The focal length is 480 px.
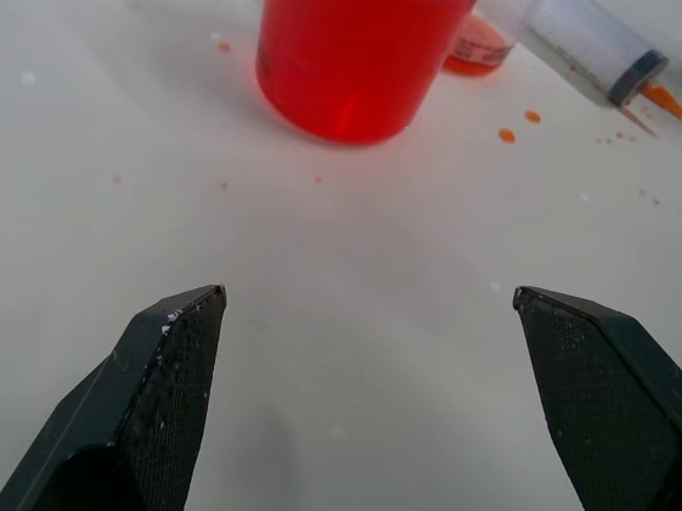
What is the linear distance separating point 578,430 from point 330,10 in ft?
0.52

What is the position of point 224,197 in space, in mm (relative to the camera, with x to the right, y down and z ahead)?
(-46, -23, 186)

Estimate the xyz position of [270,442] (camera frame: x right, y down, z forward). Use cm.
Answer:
(-1.9, 5.0, 12.6)

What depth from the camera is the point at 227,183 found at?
19.2cm

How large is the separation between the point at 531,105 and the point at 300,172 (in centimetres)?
16.9

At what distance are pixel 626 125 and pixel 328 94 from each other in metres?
0.22

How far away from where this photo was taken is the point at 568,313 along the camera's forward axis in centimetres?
8.3

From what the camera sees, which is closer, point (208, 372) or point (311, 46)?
point (208, 372)

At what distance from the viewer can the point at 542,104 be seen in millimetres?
299

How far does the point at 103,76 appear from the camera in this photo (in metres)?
0.21

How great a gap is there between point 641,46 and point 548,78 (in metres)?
0.06

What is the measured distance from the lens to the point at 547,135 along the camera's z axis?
0.28 meters

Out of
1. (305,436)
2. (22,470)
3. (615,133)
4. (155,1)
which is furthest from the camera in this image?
(615,133)

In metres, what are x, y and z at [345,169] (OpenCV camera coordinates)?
(0.002, -0.038, 0.215)

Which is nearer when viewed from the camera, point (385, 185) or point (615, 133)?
point (385, 185)

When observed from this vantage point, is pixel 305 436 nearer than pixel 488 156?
Yes

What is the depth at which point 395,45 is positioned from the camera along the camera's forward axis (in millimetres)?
183

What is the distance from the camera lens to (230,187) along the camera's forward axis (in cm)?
19.0

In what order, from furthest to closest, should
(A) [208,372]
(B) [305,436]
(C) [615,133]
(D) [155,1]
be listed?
1. (C) [615,133]
2. (D) [155,1]
3. (B) [305,436]
4. (A) [208,372]

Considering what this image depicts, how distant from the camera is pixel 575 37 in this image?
1.076ft

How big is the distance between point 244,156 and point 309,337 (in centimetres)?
9.0

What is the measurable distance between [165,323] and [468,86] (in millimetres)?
260

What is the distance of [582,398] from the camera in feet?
0.26
